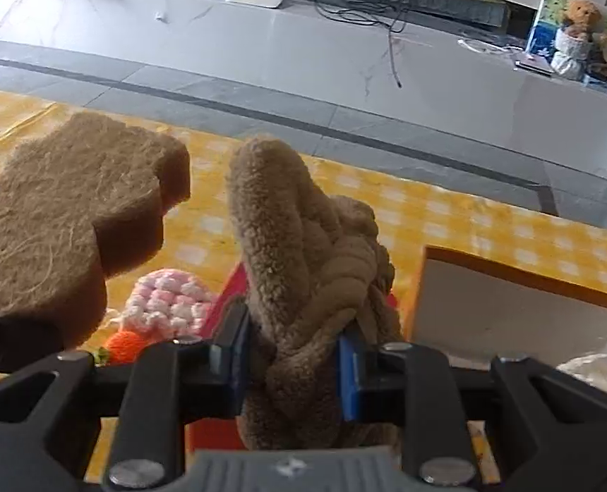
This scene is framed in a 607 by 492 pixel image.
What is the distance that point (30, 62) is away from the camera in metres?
1.92

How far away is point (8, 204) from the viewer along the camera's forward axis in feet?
0.57

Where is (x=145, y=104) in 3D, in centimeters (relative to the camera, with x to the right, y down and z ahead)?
(-54.6, -48.3, 172.8)

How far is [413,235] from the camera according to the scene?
644mm

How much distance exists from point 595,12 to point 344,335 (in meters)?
2.02

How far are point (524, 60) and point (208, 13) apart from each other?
117.8cm

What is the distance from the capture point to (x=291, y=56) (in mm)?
1825

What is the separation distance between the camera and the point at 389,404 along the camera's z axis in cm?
9.6

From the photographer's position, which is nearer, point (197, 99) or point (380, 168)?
point (380, 168)

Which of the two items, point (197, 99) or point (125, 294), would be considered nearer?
point (125, 294)

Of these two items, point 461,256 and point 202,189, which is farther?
point 202,189

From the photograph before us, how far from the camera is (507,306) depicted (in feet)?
1.48

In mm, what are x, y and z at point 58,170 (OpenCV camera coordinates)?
(-95, -28, 188)

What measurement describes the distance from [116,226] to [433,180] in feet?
4.93

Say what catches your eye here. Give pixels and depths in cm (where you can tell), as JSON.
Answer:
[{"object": "orange ball", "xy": [130, 345]}, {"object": "knotted brown plush towel", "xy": [310, 256], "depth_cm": 13.3}, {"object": "pink-white crochet toy", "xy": [169, 302], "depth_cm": 46.1}, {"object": "crumpled white bag", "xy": [606, 369], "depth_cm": 36.8}]

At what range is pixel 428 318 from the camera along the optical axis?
483 millimetres

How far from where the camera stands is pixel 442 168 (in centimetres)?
166.3

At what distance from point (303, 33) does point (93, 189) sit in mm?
1740
